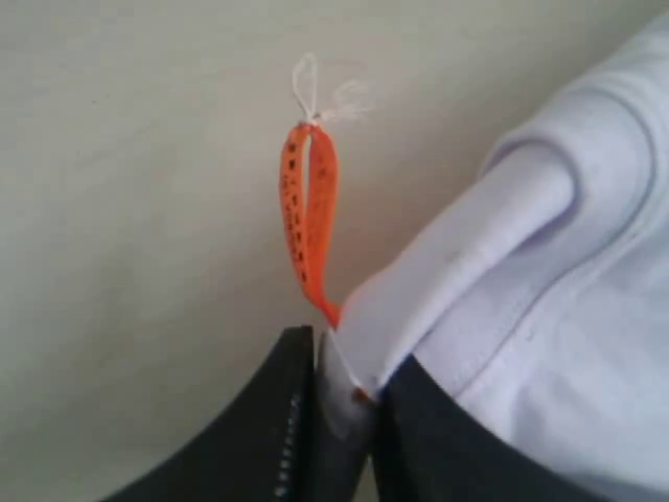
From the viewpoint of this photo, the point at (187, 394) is 18 cm away.
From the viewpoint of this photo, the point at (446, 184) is 18 cm away.
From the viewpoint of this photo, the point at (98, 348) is 19 cm away.
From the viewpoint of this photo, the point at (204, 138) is 19 cm away.
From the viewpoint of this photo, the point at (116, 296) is 19 cm away.
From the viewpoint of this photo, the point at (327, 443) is 10 cm away.
